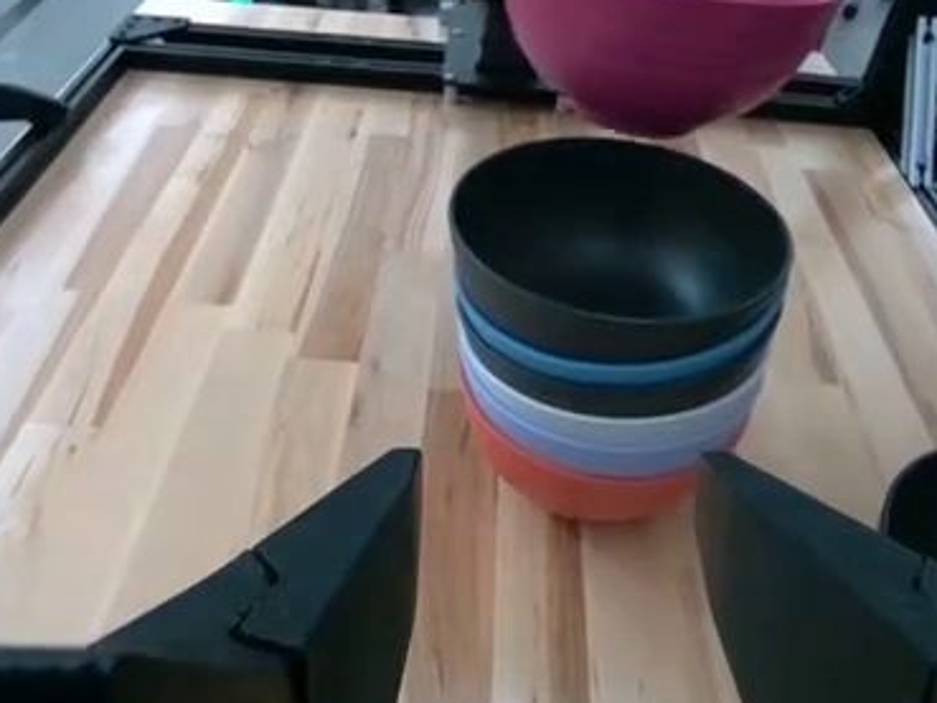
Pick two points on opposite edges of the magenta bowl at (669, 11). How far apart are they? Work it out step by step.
True size ≈ 12.9 cm
Opposite edges: (507, 0), (818, 44)
Size in the image = √((818 − 507)² + (44 − 0)²) = 314 px
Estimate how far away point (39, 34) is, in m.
2.786
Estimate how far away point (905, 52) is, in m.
0.756
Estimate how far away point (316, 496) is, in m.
0.440
